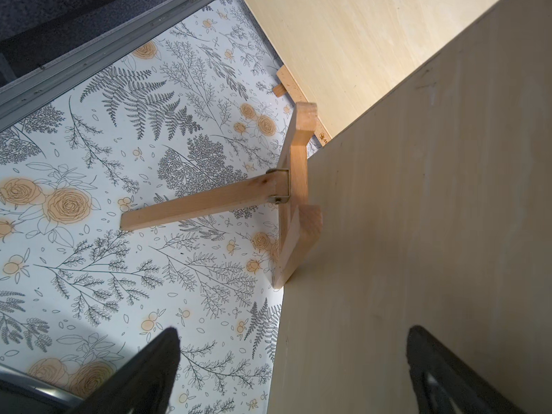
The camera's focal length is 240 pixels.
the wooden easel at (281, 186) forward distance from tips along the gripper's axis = 10.8 cm
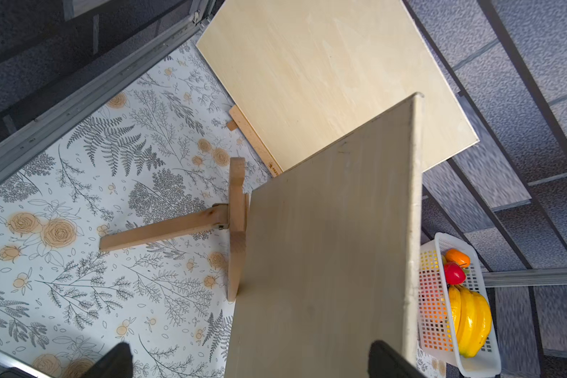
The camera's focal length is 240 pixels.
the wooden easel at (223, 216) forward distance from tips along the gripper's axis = 16.4 cm
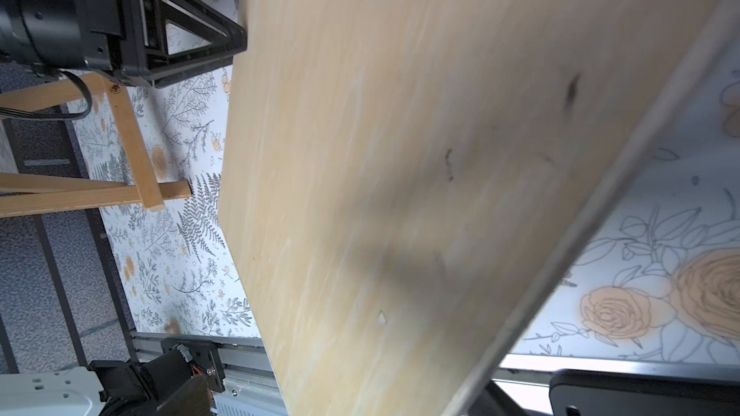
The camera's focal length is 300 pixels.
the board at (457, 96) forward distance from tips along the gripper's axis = 2.6 cm
